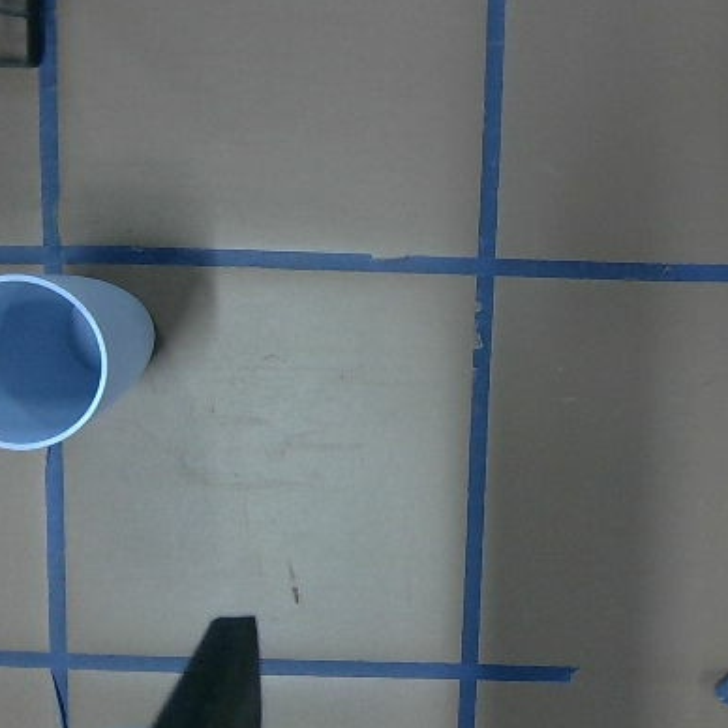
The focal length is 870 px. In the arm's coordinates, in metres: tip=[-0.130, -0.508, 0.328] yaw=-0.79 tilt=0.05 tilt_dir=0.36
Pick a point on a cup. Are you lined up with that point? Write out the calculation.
Cup: pixel (29, 351)
Going straight down, the gripper lands at: (465, 388)
Gap right in the image ≈ -0.229 m
Gap up in the image ≈ 0.028 m
Image right, in the arm's axes = (cos(yaw), sin(yaw)) = (cos(-0.79), sin(-0.79)) = (0.704, -0.710)
Image up, in the arm's axes = (-sin(yaw), cos(yaw)) = (0.710, 0.704)
Move = gap right × image right + gap up × image up = -0.229 × (0.704, -0.710) + 0.028 × (0.710, 0.704) = (-0.141, 0.182) m
Goal = tip + move = (-0.130, -0.508) + (-0.141, 0.182) = (-0.271, -0.326) m
Length of the move = √((-0.141)² + 0.182²) = 0.230 m
Lined up (within 0.02 m)? 0.230 ≥ 0.02, so no
